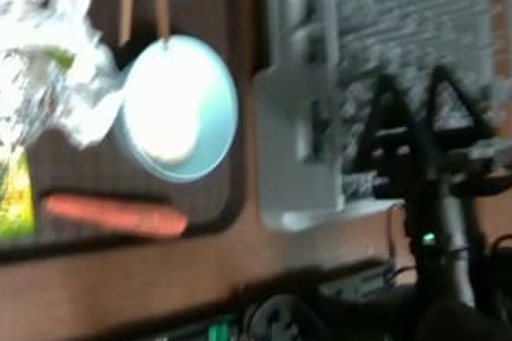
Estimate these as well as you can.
Question: If the goal is clearance from the carrot, is the correct sideways move for the gripper right or left?
A. left
B. right
Answer: B

Question: In this photo, which way must the bowl at pixel column 176, row 75 travel vertically to reach the carrot: up or down?
A. up
B. down
Answer: B

Question: To be centred horizontally in the shot, must the bowl at pixel column 176, row 75 move to the right or to the left?
A. right
B. left
Answer: A

